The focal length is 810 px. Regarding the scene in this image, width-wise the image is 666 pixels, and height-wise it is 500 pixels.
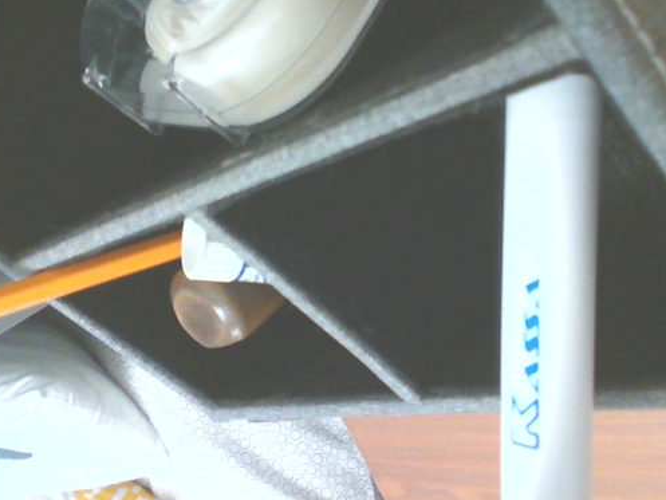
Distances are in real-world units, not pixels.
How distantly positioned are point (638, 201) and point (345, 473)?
0.90 m

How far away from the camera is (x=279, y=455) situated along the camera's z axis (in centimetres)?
103.1

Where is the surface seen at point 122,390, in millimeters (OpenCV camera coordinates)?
(-262, 175, 1030)

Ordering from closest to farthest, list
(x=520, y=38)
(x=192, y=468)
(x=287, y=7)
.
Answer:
(x=520, y=38)
(x=287, y=7)
(x=192, y=468)

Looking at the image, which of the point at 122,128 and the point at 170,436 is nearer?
the point at 122,128

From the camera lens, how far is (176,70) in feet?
0.59

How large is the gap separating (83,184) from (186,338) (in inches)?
2.20

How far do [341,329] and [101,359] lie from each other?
35.05 inches

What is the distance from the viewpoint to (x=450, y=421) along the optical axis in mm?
302

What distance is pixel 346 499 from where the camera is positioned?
1047 mm

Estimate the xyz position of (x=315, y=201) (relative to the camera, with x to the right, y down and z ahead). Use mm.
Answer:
(-4, -12, 194)

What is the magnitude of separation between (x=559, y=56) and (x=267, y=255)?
0.10 meters

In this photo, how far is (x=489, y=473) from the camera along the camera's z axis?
0.30m

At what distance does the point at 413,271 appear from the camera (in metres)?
0.21

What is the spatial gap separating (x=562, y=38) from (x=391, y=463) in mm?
268

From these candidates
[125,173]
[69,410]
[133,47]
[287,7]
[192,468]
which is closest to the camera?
[287,7]

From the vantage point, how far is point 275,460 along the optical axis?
1.03m

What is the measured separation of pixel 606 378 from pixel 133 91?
0.13 meters

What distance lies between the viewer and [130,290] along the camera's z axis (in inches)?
9.57

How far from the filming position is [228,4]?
171 millimetres

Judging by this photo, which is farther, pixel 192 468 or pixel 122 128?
pixel 192 468

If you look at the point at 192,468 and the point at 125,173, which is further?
the point at 192,468

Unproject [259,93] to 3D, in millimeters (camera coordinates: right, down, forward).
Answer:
(-16, -34, 175)
